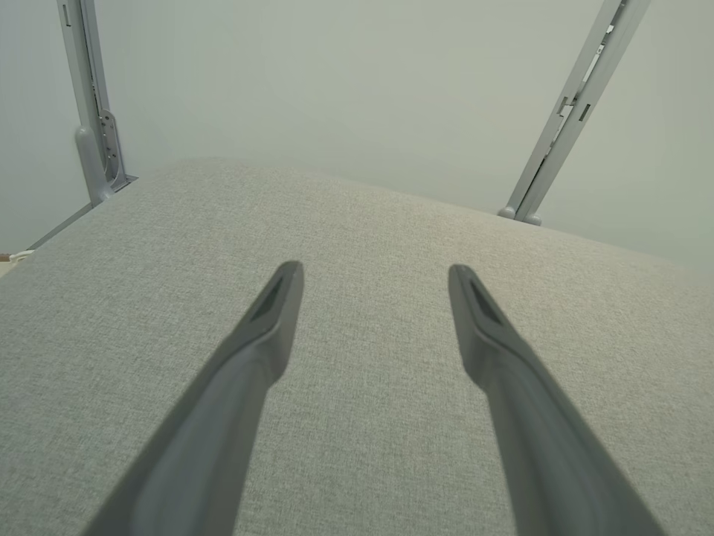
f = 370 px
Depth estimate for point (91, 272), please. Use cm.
It's about 29.3 cm away.
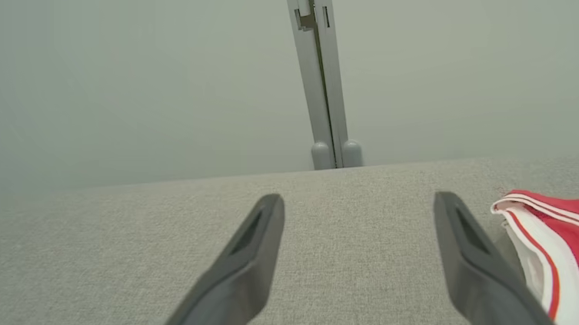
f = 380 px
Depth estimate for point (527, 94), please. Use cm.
It's about 65.2 cm away.
